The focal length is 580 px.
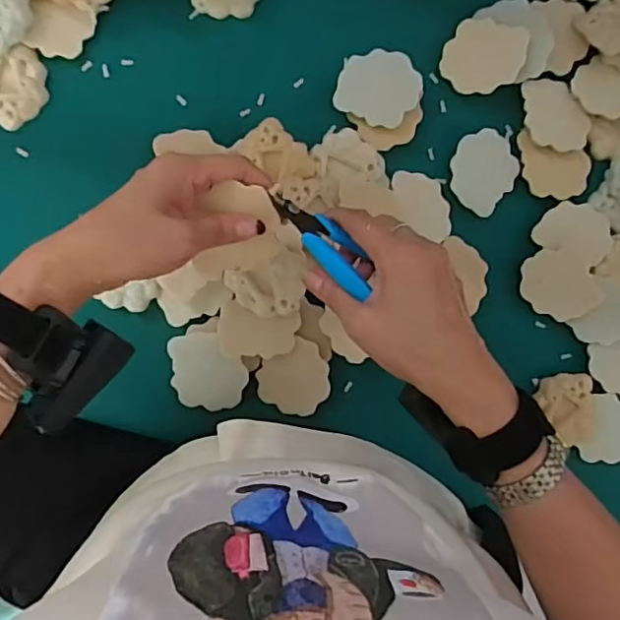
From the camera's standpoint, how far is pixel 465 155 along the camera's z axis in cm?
47.1

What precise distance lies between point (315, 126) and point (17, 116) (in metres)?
0.228

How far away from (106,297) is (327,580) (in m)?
0.309

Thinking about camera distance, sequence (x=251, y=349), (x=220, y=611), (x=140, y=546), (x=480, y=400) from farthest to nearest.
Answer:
(x=251, y=349)
(x=480, y=400)
(x=140, y=546)
(x=220, y=611)

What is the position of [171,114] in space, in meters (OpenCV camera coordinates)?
(-0.110, -0.155, 0.457)

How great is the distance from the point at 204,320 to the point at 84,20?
0.243 meters

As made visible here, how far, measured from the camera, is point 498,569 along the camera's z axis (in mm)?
337

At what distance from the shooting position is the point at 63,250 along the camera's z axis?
0.963 ft

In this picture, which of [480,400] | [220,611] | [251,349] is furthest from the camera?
[251,349]

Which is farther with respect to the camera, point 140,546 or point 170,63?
point 170,63

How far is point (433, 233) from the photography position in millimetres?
470

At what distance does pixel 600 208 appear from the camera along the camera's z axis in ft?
1.584

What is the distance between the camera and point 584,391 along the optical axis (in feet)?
1.584

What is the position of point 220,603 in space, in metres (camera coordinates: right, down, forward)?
(-0.029, 0.096, 0.188)

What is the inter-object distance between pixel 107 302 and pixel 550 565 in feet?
1.151

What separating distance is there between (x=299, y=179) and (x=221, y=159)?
0.114 metres

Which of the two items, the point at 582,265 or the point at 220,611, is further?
the point at 582,265

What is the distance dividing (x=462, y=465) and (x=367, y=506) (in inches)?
3.18

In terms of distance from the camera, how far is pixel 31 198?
448 mm

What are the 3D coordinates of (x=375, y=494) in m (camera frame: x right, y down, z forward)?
(0.032, 0.091, 0.285)

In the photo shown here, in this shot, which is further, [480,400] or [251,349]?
[251,349]

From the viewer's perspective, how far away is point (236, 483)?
27.9cm

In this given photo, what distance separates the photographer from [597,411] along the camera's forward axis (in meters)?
0.489
